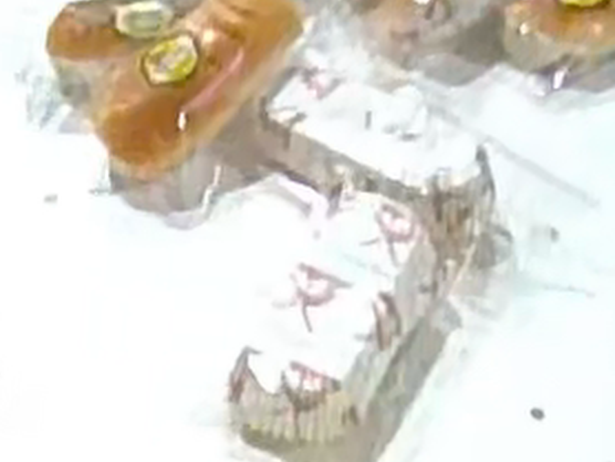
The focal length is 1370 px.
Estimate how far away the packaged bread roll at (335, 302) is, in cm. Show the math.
Endpoints: (316, 193), (316, 443)
True size: about 12.2 cm
Size in the image = 443 - 193 = 250 px
Distance = focal length * true size / size in the image = 1370 * 12.2 / 250 = 66.9 cm
